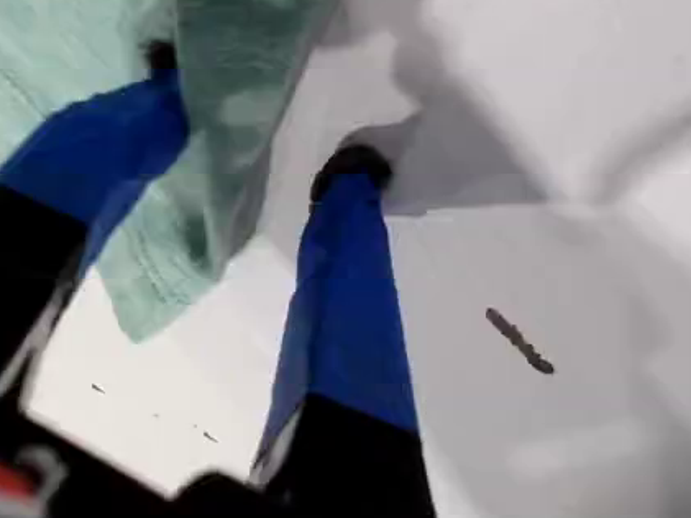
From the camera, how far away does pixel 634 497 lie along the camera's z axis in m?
0.155

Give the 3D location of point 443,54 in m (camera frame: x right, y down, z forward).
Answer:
(0.014, -0.030, 0.116)

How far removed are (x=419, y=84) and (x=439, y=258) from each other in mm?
32

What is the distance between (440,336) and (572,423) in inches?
1.13

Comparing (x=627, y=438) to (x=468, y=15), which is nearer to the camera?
(x=468, y=15)

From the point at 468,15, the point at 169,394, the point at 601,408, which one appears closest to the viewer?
the point at 468,15

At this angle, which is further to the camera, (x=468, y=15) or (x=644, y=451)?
(x=644, y=451)

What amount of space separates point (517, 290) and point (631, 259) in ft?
0.063

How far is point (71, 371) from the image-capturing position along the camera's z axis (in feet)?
0.684

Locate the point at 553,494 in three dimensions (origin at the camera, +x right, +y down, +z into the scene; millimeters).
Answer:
(41, 46, 163)

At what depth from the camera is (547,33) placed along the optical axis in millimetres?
109

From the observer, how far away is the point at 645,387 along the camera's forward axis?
140 mm

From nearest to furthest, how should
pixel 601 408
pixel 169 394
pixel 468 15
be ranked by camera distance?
pixel 468 15
pixel 601 408
pixel 169 394

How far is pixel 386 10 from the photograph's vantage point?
11.5 cm

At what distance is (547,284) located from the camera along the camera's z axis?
0.444 ft

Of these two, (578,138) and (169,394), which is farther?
(169,394)

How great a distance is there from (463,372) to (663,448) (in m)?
0.036

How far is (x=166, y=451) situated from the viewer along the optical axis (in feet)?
0.687

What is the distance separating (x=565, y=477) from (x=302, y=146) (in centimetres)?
8.3

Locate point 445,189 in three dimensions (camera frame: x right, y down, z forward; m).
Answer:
(0.016, -0.011, 0.131)

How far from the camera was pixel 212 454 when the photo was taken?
0.202 meters

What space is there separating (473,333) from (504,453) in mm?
30

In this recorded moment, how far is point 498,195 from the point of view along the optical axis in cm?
12.8
